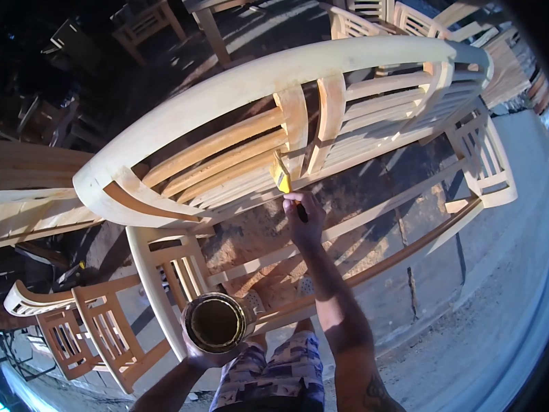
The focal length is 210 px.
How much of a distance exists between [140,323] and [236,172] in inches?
59.75

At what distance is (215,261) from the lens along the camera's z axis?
1236 mm

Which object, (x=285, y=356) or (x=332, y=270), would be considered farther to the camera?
(x=285, y=356)

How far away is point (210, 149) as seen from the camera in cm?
38.5

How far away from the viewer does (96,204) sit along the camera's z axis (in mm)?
361

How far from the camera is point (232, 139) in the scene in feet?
1.262

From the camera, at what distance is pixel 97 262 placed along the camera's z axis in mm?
1342

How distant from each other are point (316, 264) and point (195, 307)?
24.5 centimetres

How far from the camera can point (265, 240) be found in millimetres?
1278

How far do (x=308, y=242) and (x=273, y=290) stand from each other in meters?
0.913

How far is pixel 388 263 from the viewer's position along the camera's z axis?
830 millimetres

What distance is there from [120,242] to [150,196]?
1389 mm

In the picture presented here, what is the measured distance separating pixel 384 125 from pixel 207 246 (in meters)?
1.149

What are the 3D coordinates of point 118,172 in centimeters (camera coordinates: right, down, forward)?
(-31.0, -7.3, 33.8)

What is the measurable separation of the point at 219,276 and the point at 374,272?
67.4 cm

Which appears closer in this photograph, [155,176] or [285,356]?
[155,176]

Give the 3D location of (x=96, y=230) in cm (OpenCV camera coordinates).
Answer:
(-165.3, 20.4, 144.2)

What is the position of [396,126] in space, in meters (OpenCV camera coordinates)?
(0.475, -0.307, 0.676)

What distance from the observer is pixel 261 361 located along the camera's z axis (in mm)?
671

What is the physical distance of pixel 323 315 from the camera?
386mm
